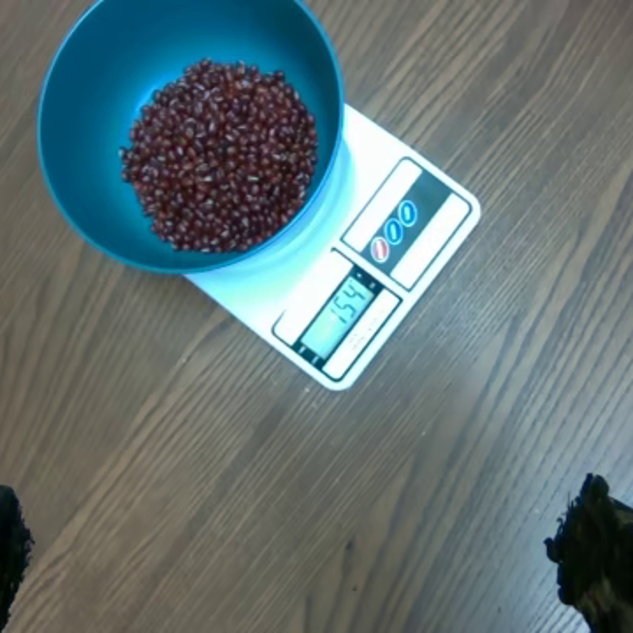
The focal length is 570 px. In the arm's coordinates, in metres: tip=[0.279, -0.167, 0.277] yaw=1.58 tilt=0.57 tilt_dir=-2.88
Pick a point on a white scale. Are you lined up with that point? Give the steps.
White scale: at (324, 292)
Spot straight below the gripper: (369, 409)
Error right in the picture ~ -0.028 m
Error up in the picture ~ 0.074 m
Picture right, in the arm's axes = (cos(yaw), sin(yaw)) = (cos(1.58), sin(1.58)) = (-0.009, 1.000)
Picture up, in the arm's axes = (-sin(yaw), cos(yaw)) = (-1.000, -0.009)
Move = error right * picture right + error up * picture up = -0.028 * (-0.009, 1.000) + 0.074 * (-1.000, -0.009) = (-0.074, -0.029) m
New position = tip + move = (0.279, -0.167) + (-0.074, -0.029) = (0.205, -0.196) m
Distance to move = sqrt((-0.074)**2 + (-0.029)**2) = 0.079 m
Lined up (within 0.02 m)? 0.079 >= 0.02, so no
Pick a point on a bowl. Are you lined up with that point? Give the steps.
Bowl: at (132, 44)
Spot straight below the gripper: (369, 409)
Error right in the picture ~ -0.136 m
Error up in the picture ~ 0.215 m
Picture right, in the arm's axes = (cos(yaw), sin(yaw)) = (cos(1.58), sin(1.58)) = (-0.009, 1.000)
Picture up, in the arm's axes = (-sin(yaw), cos(yaw)) = (-1.000, -0.009)
Move = error right * picture right + error up * picture up = -0.136 * (-0.009, 1.000) + 0.215 * (-1.000, -0.009) = (-0.214, -0.138) m
New position = tip + move = (0.279, -0.167) + (-0.214, -0.138) = (0.065, -0.305) m
Distance to move = sqrt((-0.214)**2 + (-0.138)**2) = 0.255 m
Lined up (within 0.02 m)? 0.255 >= 0.02, so no
